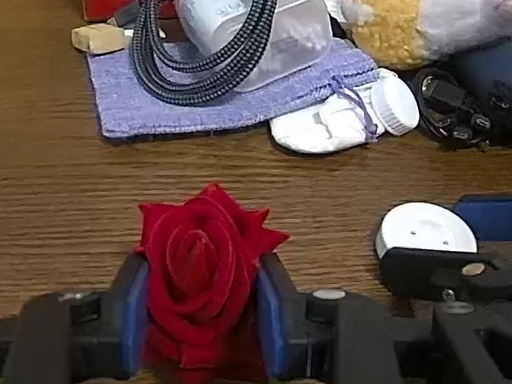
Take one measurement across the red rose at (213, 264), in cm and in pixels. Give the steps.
Physical size: about 5.1 cm
Opposite edges: (207, 186), (223, 377)
Size in pixels = sqrt((223 - 207)^2 + (377 - 186)^2) = 192 px
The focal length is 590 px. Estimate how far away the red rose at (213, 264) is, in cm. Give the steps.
Depth = focal length * physical size / size in pixels = 590 * 5.1 / 192 = 15.7 cm
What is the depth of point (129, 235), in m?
0.228
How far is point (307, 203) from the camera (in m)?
0.249
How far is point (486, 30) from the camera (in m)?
0.291
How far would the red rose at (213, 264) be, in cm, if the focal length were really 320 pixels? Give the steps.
Depth = focal length * physical size / size in pixels = 320 * 5.1 / 192 = 8.5 cm
